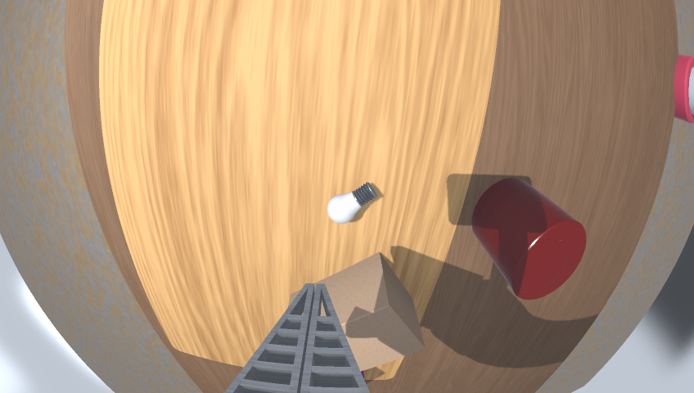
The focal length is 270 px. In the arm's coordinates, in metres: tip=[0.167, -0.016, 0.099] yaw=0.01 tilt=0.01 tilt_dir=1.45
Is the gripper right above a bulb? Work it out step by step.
Bulb: pixel (349, 203)
Where the gripper would land: (328, 190)
Error right in the picture ≈ 0.015 m
Error up in the picture ≈ -0.001 m
Picture right, in the arm's axes = (cos(yaw), sin(yaw)) = (cos(0.01), sin(0.01)) = (1.000, 0.010)
Picture up, in the arm's axes = (-sin(yaw), cos(yaw)) = (-0.010, 1.000)
Move = error right · picture right + error up · picture up = 0.015 · (1.000, 0.010) + (-0.001) · (-0.010, 1.000) = (0.015, -0.001) m
New position = tip + move = (0.167, -0.016) + (0.015, -0.001) = (0.182, -0.017) m
Length of the move = √(0.015² + (-0.001)²) = 0.015 m
Lined up (within 0.02 m)? 0.015 < 0.02, so yes
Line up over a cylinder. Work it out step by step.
Cylinder: pixel (528, 237)
Where the gripper would land: (328, 190)
Error right in the picture ≈ 0.117 m
Error up in the picture ≈ 0.001 m
Picture right, in the arm's axes = (cos(yaw), sin(yaw)) = (cos(0.01), sin(0.01)) = (1.000, 0.010)
Picture up, in the arm's axes = (-sin(yaw), cos(yaw)) = (-0.010, 1.000)
Move = error right · picture right + error up · picture up = 0.117 · (1.000, 0.010) + 0.001 · (-0.010, 1.000) = (0.117, 0.002) m
New position = tip + move = (0.167, -0.016) + (0.117, 0.002) = (0.284, -0.014) m
Length of the move = √(0.117² + 0.002²) = 0.117 m
Lined up already (within 0.02 m)? 0.117 ≥ 0.02, so no
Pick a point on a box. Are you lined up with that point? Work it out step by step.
Box: pixel (373, 312)
Where the gripper would land: (328, 190)
Error right in the picture ≈ 0.030 m
Error up in the picture ≈ -0.057 m
Picture right, in the arm's axes = (cos(yaw), sin(yaw)) = (cos(0.01), sin(0.01)) = (1.000, 0.010)
Picture up, in the arm's axes = (-sin(yaw), cos(yaw)) = (-0.010, 1.000)
Move = error right · picture right + error up · picture up = 0.030 · (1.000, 0.010) + (-0.057) · (-0.010, 1.000) = (0.031, -0.057) m
New position = tip + move = (0.167, -0.016) + (0.031, -0.057) = (0.198, -0.073) m
Length of the move = √(0.031² + (-0.057)²) = 0.065 m
Lined up (within 0.02 m)? 0.065 ≥ 0.02, so no
